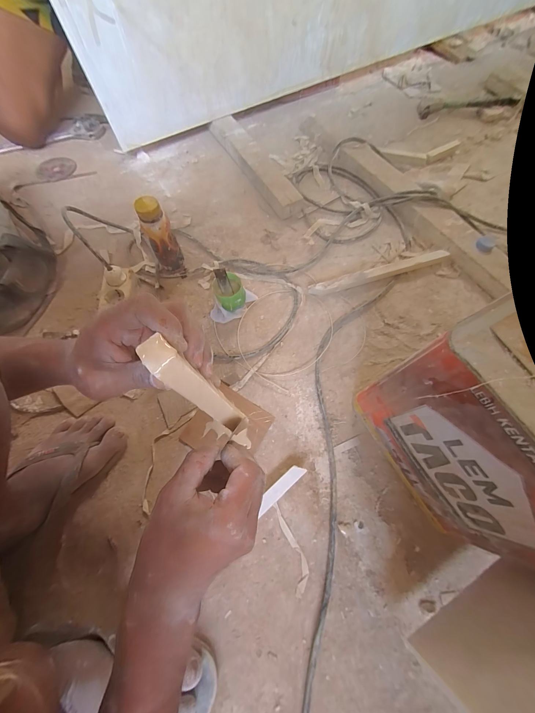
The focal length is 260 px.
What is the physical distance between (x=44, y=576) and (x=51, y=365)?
13.77 inches

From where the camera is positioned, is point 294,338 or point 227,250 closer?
point 294,338

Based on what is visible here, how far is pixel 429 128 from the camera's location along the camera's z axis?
0.747 meters

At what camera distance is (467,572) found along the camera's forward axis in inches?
14.18

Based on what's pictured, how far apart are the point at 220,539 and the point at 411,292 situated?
0.555m

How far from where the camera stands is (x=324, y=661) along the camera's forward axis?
0.327m

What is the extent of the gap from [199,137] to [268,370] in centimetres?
71.6

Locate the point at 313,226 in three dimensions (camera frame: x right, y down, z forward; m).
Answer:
(0.104, -0.296, 0.589)

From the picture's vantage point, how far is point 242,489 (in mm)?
189

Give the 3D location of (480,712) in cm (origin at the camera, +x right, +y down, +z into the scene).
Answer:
(16.0, 26.7, 19.3)

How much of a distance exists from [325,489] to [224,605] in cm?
20.2

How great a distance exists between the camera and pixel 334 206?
624 millimetres

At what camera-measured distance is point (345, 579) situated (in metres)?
0.358

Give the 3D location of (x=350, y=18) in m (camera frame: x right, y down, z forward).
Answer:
(0.220, -0.892, 0.680)

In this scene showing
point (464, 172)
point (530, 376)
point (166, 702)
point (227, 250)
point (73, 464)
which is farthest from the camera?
point (464, 172)

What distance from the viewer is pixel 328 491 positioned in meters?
0.398

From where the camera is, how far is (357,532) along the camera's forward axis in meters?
0.376

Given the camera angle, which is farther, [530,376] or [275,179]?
[275,179]

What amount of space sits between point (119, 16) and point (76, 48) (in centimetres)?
10.7

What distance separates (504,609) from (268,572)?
0.263m

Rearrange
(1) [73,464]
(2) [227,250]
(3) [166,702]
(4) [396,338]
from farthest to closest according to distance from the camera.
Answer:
(2) [227,250] → (4) [396,338] → (1) [73,464] → (3) [166,702]

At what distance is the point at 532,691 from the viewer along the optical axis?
7.40 inches

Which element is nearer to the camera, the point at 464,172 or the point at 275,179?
the point at 275,179
